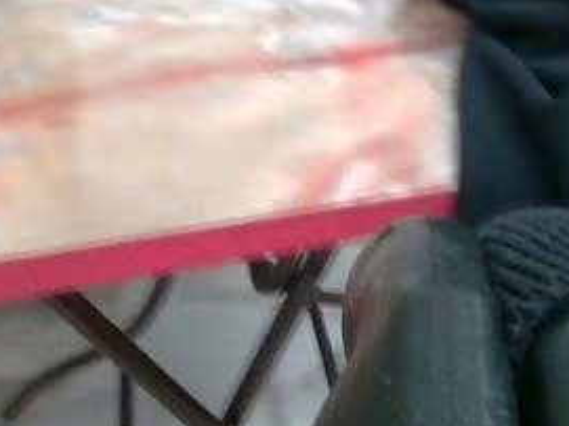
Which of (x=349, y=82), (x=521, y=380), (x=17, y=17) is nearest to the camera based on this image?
(x=521, y=380)

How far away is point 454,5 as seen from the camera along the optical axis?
0.466m

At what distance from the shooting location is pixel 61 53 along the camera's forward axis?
0.457 meters

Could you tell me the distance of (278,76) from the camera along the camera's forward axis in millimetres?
413

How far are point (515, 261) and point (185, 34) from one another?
41.1 cm

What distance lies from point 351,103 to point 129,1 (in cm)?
19.5

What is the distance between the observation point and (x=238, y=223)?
0.313 metres

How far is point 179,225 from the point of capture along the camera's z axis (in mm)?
316

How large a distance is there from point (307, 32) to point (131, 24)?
0.099 m

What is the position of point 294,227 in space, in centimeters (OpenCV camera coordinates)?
(0.5, 0.5, 31.6)

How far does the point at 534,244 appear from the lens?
7.6 cm

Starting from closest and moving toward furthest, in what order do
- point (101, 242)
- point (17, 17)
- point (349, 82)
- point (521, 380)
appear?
1. point (521, 380)
2. point (101, 242)
3. point (349, 82)
4. point (17, 17)

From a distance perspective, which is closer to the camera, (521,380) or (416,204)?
(521,380)

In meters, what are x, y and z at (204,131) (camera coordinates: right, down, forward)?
(-0.033, -0.035, 0.375)

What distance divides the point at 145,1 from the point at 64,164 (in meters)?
0.188

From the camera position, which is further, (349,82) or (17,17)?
(17,17)

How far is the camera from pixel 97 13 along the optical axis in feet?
1.655

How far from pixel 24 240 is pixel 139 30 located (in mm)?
194

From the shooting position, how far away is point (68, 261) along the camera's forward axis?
0.311 metres

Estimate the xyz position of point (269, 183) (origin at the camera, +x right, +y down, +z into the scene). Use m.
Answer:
(-0.005, -0.011, 0.335)

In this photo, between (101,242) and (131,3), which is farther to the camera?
(131,3)

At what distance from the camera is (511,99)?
0.352 meters

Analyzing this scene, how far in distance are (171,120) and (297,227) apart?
9.8cm
